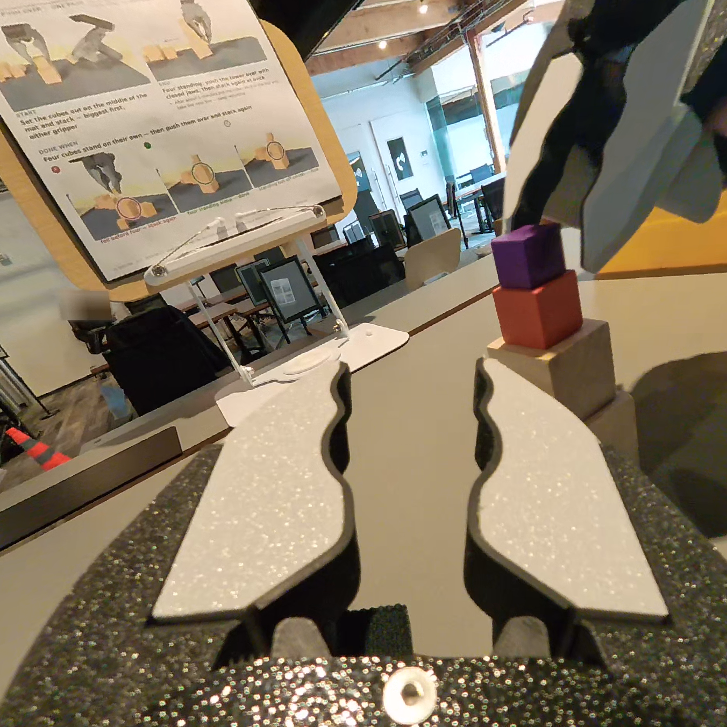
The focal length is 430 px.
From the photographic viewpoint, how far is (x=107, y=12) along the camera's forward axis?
51.5 cm

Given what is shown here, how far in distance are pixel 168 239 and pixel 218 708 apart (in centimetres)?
52.6

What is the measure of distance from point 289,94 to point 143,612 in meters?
0.606

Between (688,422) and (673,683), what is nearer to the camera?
(673,683)

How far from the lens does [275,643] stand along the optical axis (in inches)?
2.26

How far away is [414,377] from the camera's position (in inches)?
16.34

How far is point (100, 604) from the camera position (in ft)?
0.212

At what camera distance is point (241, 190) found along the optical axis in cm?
53.6

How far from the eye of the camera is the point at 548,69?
199mm

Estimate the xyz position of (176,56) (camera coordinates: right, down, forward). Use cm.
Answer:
(-19.3, -32.2, 52.5)

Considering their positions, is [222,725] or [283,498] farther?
[283,498]

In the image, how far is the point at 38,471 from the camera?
4234mm

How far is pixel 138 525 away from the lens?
3.05 inches

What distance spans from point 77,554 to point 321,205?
442mm

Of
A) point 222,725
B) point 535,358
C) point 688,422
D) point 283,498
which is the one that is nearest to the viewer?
point 222,725

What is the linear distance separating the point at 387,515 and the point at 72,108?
505mm

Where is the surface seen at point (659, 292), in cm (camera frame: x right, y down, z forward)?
(28.2, -6.6, 38.6)
